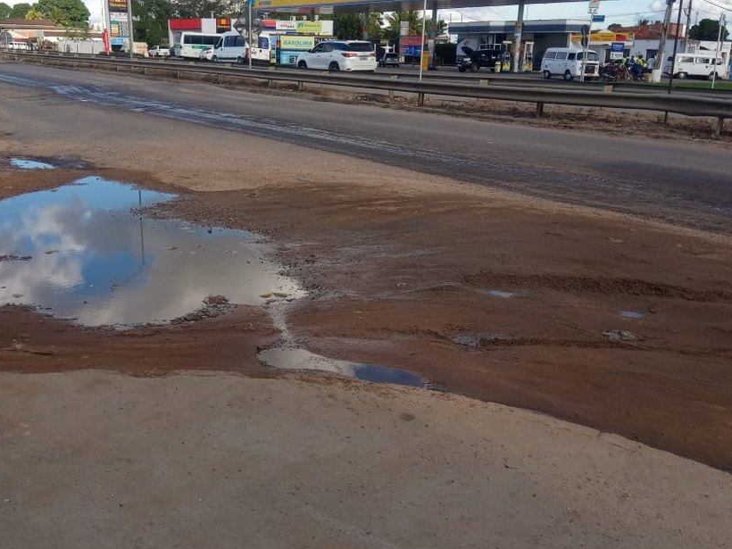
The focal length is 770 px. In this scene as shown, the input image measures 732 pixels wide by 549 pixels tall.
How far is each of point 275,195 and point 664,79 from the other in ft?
183

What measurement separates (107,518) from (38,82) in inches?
1579

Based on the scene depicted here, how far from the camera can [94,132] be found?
61.9ft

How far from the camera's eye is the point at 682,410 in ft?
16.1

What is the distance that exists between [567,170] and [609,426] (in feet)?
31.6

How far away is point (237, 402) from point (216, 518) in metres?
1.24

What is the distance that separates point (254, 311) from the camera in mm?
6656

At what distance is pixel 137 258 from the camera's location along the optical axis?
27.4 feet

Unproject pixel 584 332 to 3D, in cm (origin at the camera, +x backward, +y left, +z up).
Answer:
(-621, -171, -46)

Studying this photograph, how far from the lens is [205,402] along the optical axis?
186 inches

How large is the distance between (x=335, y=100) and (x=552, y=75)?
91.3 feet

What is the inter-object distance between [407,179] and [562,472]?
887 centimetres

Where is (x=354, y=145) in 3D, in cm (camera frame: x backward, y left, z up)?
(-1670, 25, 277)

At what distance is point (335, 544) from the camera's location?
3.41 meters

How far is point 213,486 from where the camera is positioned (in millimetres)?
3788

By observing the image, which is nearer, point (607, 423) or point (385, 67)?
point (607, 423)

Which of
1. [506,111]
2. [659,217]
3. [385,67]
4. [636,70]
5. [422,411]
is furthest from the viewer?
[385,67]

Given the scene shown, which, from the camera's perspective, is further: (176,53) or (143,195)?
(176,53)

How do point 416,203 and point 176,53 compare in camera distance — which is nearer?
point 416,203

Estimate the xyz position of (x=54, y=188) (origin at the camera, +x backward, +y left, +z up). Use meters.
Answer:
(-12.07, 4.97, 1.37)

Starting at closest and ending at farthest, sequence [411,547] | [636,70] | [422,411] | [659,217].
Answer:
1. [411,547]
2. [422,411]
3. [659,217]
4. [636,70]

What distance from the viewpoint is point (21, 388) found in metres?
4.83

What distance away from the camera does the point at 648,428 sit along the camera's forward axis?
15.2 ft
